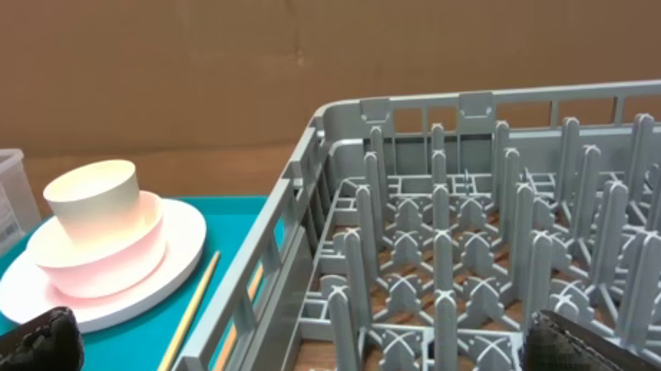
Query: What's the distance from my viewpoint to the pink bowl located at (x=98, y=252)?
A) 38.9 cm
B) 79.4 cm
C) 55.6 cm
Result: A
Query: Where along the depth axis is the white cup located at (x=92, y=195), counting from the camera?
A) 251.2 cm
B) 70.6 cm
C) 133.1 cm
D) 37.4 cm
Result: D
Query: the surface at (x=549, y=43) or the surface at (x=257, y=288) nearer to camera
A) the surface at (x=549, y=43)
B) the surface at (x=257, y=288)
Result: B
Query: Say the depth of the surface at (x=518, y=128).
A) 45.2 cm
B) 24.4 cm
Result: A
